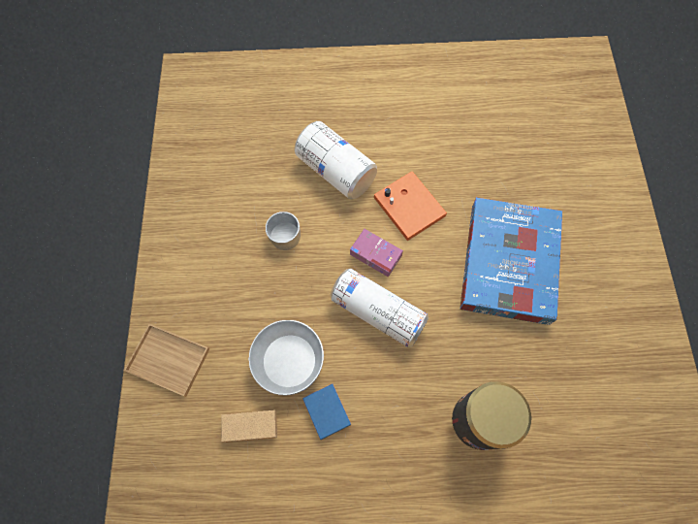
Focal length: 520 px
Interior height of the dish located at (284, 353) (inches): 1.3 in
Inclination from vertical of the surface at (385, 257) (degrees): 90 deg
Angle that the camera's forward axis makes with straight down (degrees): 21 deg
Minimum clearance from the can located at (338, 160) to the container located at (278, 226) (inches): 3.1 in
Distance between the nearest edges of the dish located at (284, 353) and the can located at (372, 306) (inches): 2.0 in
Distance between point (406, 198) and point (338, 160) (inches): 4.8 in
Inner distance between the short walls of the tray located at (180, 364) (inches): 3.6 in
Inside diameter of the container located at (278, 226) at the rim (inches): 1.9 in
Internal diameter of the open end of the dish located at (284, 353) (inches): 3.8 in
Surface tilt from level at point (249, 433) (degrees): 1 deg
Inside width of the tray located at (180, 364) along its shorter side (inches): 2.6 in
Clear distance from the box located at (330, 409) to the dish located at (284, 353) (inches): 0.4 in
